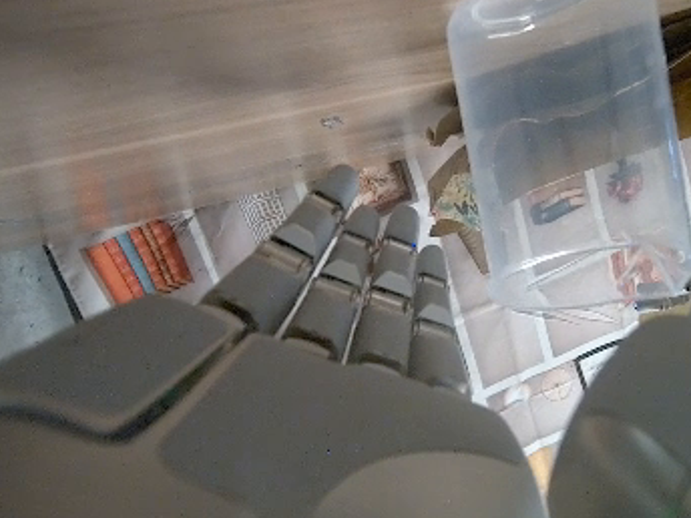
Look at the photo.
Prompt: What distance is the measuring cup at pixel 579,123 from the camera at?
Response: Somewhere near 12.6 centimeters.

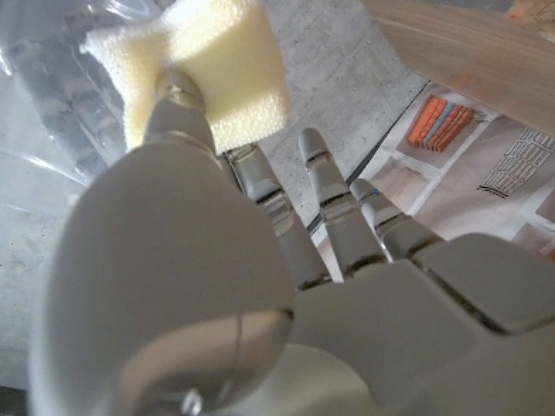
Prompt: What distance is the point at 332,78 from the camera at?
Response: Somewhere near 78.2 centimeters.

